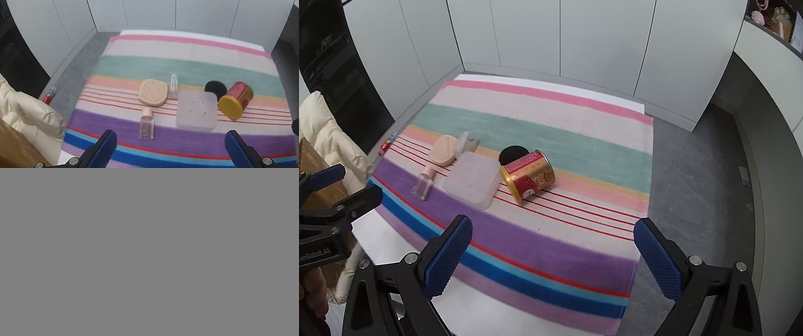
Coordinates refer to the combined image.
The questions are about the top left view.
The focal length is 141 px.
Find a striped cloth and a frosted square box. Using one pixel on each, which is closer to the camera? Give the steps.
Striped cloth: at (194, 52), depth: about 40.0 cm
Frosted square box: at (196, 111), depth: about 26.6 cm
Depths: 26.6 < 40.0
Closer: frosted square box
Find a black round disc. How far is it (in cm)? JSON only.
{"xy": [214, 87], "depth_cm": 31.2}
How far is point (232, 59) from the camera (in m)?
0.386
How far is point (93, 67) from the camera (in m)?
1.019
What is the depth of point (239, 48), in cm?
41.7
